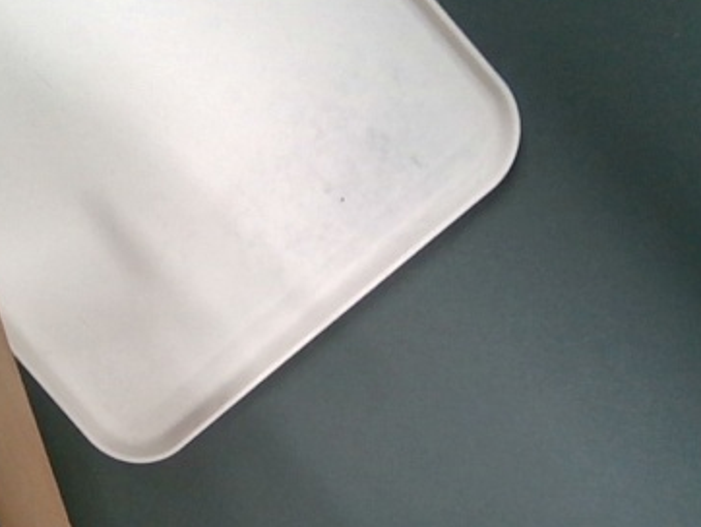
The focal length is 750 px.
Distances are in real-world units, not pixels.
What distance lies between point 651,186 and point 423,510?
0.632 feet

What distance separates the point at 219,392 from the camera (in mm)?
375

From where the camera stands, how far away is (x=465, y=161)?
0.366 meters

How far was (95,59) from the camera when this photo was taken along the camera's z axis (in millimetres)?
360

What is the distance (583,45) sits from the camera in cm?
36.3

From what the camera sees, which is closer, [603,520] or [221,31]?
[221,31]

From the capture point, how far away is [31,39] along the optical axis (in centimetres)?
35.8

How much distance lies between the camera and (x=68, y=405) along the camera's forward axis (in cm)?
37.4

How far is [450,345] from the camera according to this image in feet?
1.233

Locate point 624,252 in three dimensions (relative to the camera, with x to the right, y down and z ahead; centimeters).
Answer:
(12.9, -0.4, 37.2)

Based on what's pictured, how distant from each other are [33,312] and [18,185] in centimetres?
6.6

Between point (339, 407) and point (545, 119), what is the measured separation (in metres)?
0.170

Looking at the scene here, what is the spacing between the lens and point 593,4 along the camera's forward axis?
36.2cm

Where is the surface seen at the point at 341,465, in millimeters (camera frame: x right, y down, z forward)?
(-5, 105, 382)

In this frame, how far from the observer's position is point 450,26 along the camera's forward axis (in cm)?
35.4

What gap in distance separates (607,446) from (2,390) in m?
0.296

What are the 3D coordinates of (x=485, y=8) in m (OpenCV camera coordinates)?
(0.061, -0.117, 0.361)

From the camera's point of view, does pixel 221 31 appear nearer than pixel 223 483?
Yes

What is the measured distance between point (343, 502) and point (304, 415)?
0.051 metres

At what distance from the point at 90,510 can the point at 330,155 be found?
22.7 centimetres
